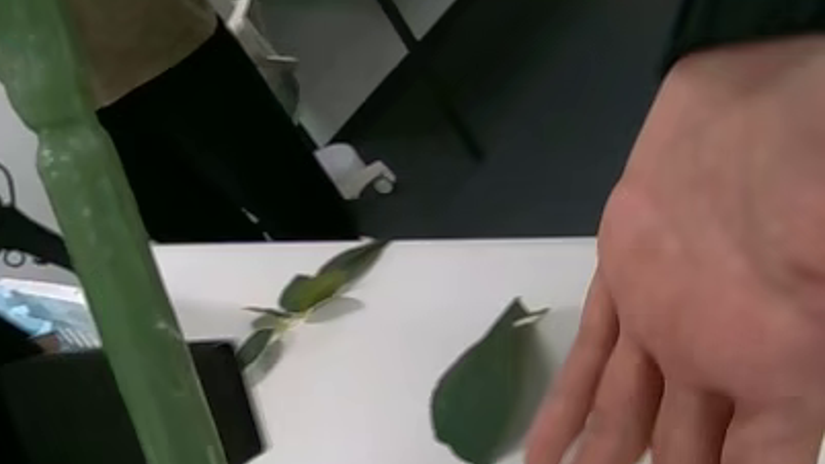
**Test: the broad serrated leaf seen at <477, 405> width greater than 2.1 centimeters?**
Yes

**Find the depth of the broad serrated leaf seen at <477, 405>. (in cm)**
44.4 centimeters

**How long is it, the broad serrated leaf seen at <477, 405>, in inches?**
3.2 inches

